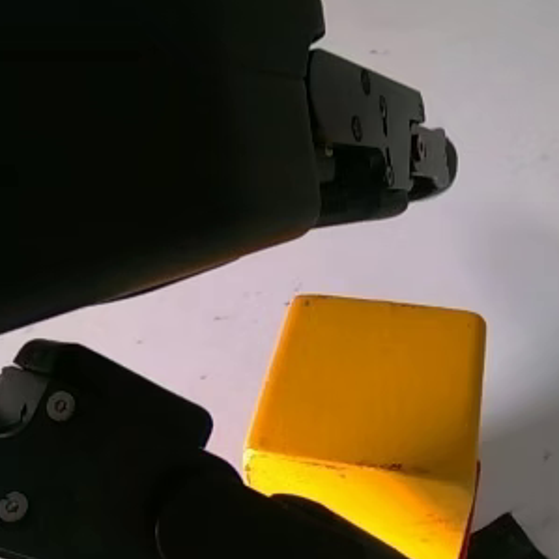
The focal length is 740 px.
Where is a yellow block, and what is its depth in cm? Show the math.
Location: (363, 429)
Edge pixels: (265, 392), (476, 455)
Span in pixels = sqrt((476 - 265)**2 + (455 - 392)**2) = 220 px
True span ~ 4.5 cm
Depth = focal length * true span / span in pixels = 740 * 4.5 / 220 = 15.1 cm
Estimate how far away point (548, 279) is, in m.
0.29
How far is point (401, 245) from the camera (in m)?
0.31
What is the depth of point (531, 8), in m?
0.42
